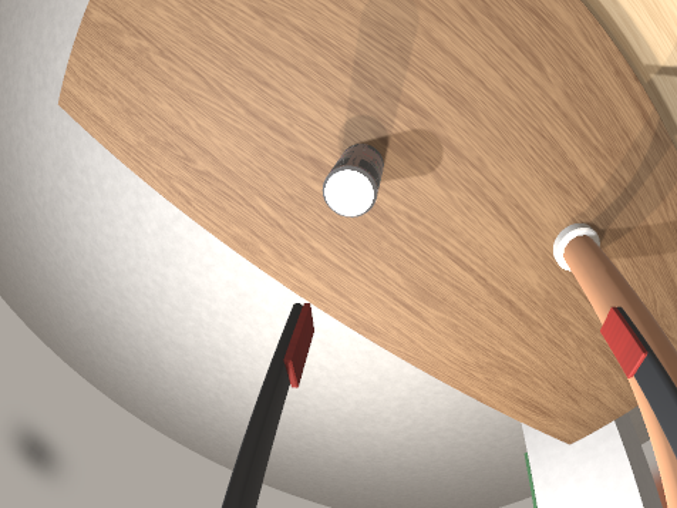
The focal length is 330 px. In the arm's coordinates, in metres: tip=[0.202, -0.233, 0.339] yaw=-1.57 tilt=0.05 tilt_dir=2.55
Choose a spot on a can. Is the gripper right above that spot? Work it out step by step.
Can: at (354, 181)
Spot straight below the gripper: (424, 121)
Error right in the image ≈ -0.082 m
Error up in the image ≈ -0.052 m
Image right, in the arm's axes = (cos(yaw), sin(yaw)) = (cos(-1.57), sin(-1.57)) = (0.001, -1.000)
Image up, in the arm's axes = (-sin(yaw), cos(yaw)) = (1.000, 0.001)
Move = error right × image right + error up × image up = -0.082 × (0.001, -1.000) + (-0.052) × (1.000, 0.001) = (-0.052, 0.082) m
New position = tip + move = (0.202, -0.233) + (-0.052, 0.082) = (0.150, -0.151) m
Length of the move = √((-0.052)² + 0.082²) = 0.097 m
Lined up (within 0.02 m)? 0.097 ≥ 0.02, so no
